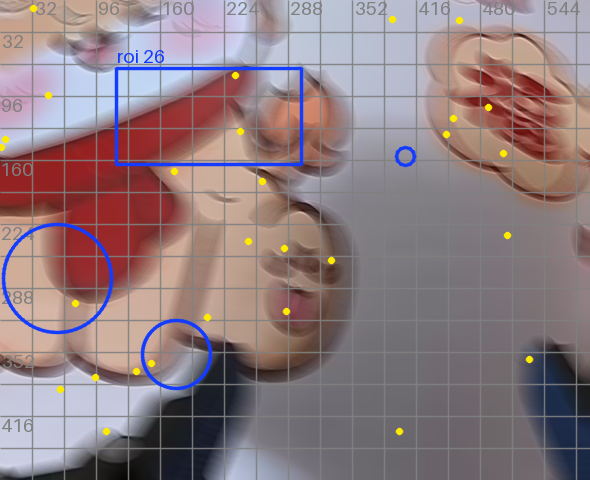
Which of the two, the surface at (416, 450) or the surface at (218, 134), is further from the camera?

Probably the surface at (218, 134).

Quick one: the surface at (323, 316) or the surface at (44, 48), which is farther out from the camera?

It's the surface at (44, 48).

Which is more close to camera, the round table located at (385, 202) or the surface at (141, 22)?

The round table located at (385, 202) is the nearer one.

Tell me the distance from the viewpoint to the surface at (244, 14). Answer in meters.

Maybe 0.217 metres.

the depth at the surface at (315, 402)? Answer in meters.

Looks like 0.164 metres.

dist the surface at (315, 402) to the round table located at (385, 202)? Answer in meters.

I get 0.078 metres.

